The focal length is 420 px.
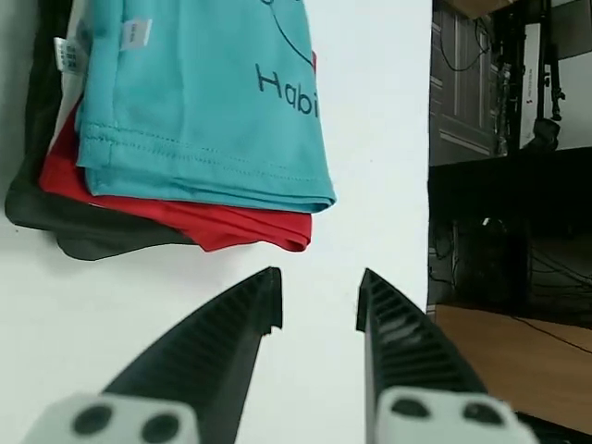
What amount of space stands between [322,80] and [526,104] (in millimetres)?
1873

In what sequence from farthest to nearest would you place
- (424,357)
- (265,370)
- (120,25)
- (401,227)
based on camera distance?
(401,227) > (265,370) > (120,25) > (424,357)

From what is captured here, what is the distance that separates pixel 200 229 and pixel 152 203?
31 millimetres

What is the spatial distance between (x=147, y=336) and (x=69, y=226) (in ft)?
0.283

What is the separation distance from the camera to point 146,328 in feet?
0.829

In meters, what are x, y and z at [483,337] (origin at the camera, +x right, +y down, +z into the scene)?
(0.653, 0.419, 1.527)

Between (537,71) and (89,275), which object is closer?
(89,275)

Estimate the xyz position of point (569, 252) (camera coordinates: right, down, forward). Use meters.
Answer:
(1.010, 0.117, 1.595)

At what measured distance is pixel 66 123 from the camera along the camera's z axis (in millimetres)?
192

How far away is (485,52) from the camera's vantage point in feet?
6.132

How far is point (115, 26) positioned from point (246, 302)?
0.142 metres

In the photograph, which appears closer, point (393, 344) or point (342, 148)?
point (393, 344)

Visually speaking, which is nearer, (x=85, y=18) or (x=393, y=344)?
(x=393, y=344)

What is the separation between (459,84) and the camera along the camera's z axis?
172.4 centimetres

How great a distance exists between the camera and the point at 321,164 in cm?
26.5

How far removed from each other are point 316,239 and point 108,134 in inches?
7.61

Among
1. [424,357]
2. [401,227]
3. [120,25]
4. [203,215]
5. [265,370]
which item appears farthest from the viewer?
[401,227]

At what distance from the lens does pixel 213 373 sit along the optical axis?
8.9 cm

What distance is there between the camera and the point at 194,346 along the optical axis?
3.80 inches

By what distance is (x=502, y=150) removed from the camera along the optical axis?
1957 mm

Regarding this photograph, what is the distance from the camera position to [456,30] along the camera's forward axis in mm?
1718

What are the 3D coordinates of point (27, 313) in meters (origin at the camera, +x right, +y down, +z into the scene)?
(-0.142, 0.047, 0.215)

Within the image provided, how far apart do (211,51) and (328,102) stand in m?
0.153
